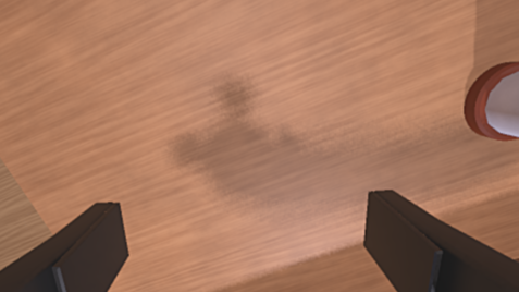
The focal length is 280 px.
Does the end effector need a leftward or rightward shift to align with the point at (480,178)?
Right
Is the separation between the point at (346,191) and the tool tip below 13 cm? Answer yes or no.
No
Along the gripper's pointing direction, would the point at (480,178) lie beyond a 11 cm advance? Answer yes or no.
Yes
